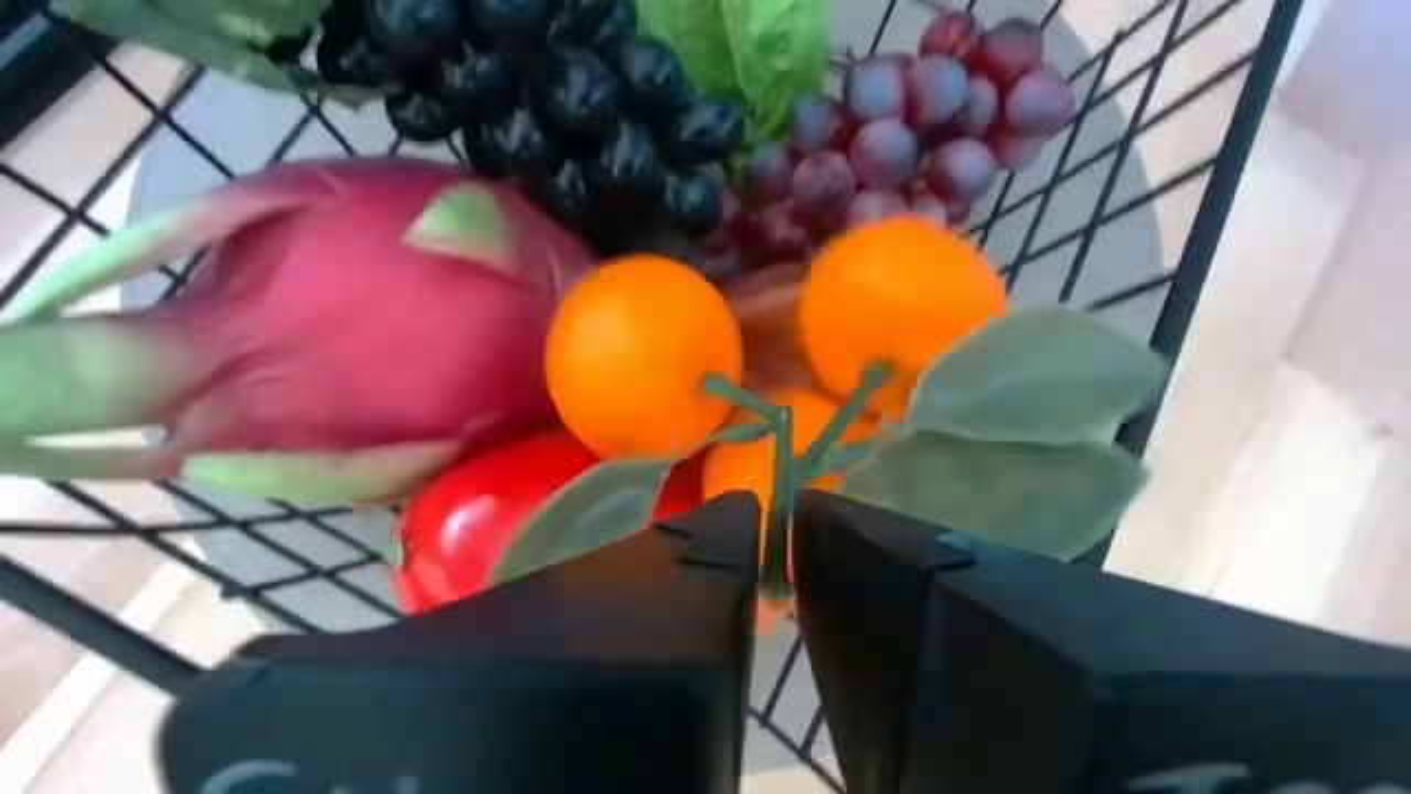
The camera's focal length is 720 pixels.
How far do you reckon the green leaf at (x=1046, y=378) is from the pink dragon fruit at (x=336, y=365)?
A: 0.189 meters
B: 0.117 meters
B
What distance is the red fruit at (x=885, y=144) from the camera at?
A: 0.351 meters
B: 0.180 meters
B
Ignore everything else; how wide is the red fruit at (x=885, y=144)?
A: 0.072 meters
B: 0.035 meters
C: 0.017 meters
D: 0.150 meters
C
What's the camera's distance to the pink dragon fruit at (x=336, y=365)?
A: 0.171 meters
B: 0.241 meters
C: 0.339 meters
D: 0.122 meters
D
